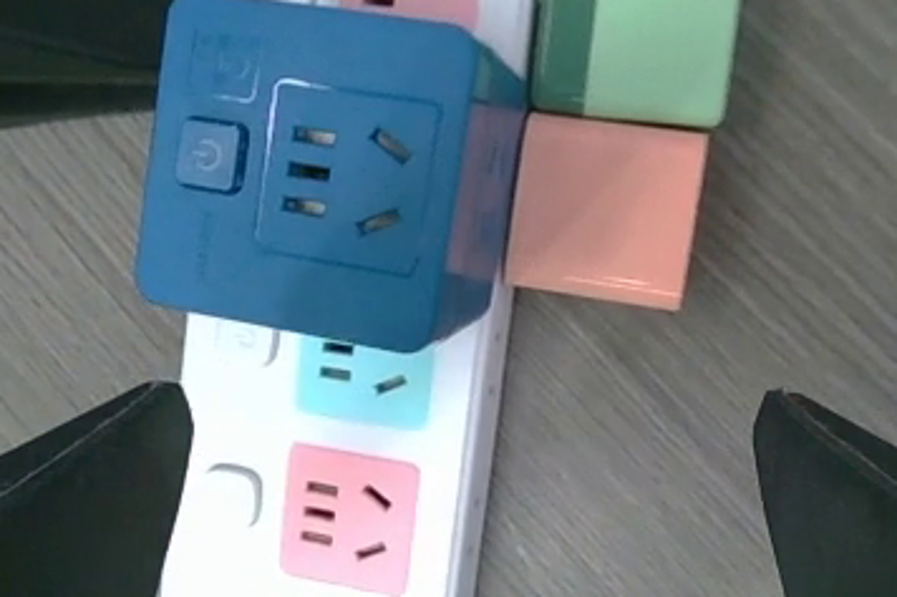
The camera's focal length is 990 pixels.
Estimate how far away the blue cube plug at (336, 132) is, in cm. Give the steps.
Real size ≈ 5.7 cm
Endpoints: (308, 334), (354, 14)
Size in the image = √((354 - 308)² + (334 - 14)²) = 323 px
Distance from the camera = focal length · real size / size in the image = 990 · 5.7 / 323 = 17.5 cm
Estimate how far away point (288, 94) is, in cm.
17.6
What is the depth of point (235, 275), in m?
0.18
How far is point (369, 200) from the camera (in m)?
0.17
